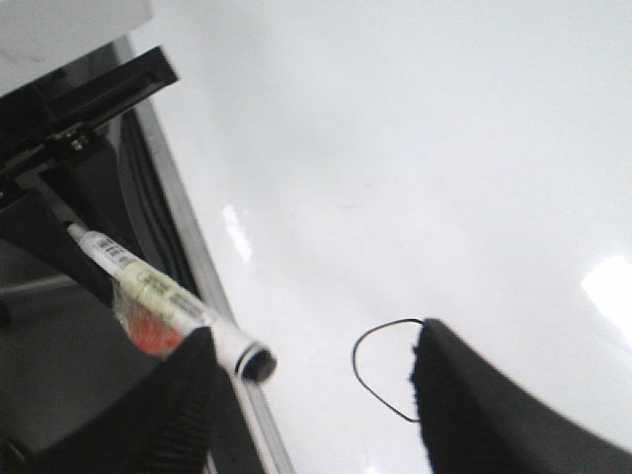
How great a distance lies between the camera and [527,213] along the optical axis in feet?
1.210

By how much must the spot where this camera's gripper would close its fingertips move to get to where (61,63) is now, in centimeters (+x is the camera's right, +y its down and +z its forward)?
(-7.4, -7.8, 2.2)

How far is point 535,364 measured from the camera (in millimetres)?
331

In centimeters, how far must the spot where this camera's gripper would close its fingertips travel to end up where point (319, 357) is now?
26.2

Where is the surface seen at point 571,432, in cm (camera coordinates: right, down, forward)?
(3.6, 3.0, 7.0)

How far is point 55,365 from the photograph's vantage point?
3.765 feet

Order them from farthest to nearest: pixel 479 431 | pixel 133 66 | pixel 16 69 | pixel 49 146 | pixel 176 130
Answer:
pixel 176 130
pixel 133 66
pixel 49 146
pixel 16 69
pixel 479 431

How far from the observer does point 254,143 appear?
0.458 meters

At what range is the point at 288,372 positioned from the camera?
37.3 cm

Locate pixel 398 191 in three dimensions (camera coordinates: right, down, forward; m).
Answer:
(0.066, -0.030, 0.403)

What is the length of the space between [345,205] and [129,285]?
9.30 inches

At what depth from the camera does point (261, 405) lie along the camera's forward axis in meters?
0.368

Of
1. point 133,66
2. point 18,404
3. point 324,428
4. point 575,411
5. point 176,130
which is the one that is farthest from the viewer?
point 18,404

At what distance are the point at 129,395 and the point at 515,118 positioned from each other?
390mm

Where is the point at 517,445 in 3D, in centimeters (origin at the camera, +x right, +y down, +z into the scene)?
(2.7, 3.0, 6.6)

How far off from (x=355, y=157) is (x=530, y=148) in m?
0.142

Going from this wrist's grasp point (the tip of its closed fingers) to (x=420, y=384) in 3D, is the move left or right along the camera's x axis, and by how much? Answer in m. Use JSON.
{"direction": "right", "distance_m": 0.022}

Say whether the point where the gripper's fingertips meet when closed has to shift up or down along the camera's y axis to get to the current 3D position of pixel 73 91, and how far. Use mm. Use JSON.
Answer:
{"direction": "up", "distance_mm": 88}

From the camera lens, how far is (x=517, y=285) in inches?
13.87

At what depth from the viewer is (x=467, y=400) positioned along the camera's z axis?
0.268 feet

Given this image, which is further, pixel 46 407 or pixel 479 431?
pixel 46 407

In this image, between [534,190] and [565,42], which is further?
[565,42]

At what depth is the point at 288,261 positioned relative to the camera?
405mm

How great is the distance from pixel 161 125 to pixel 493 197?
32.6 centimetres

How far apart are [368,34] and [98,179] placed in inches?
13.36

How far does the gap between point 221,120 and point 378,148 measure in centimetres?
16.2

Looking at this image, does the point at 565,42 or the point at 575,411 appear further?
the point at 565,42
